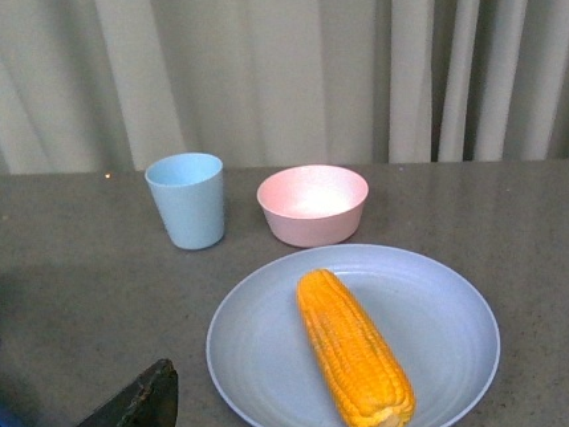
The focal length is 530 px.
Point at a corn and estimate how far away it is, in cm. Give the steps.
Position in the image: (366, 379)
Edges: (321, 368), (383, 337)
Size in pixels = √((383 - 321)² + (368 - 337)²) = 69 px
Actual size ≈ 4.9 cm
Distance from the camera = focal length · actual size / size in pixels = 530 · 4.9 / 69 = 37.6 cm
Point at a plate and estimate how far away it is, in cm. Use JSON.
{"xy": [437, 322], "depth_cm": 44.7}
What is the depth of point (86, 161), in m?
0.726
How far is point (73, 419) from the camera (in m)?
0.376
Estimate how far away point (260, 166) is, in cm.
75.1
